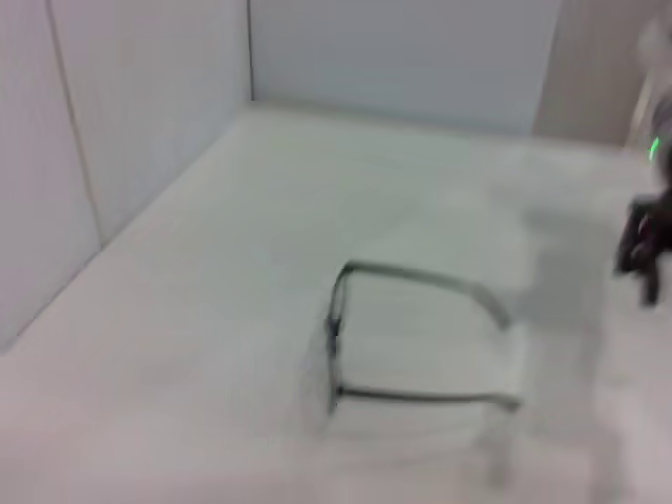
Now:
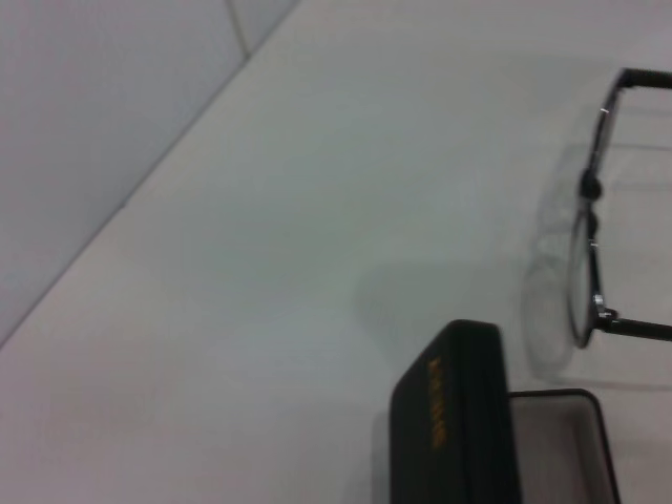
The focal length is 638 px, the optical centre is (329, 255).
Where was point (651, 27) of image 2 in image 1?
[367, 236]
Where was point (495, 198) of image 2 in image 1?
[278, 336]
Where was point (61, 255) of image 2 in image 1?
out of view
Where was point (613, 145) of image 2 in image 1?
[346, 304]
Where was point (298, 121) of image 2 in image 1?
[143, 289]
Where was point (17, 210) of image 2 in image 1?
out of view
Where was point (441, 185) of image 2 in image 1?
[244, 329]
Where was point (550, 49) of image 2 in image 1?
[310, 247]
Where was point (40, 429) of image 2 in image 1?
out of view
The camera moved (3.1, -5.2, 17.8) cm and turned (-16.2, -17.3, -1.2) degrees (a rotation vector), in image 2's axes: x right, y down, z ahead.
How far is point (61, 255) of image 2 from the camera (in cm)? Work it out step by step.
In image 1: out of view, so can't triangulate
Depth by eye ≈ 35.1 cm
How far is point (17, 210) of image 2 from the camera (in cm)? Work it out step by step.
In image 1: out of view, so can't triangulate
Depth by eye ≈ 31.8 cm
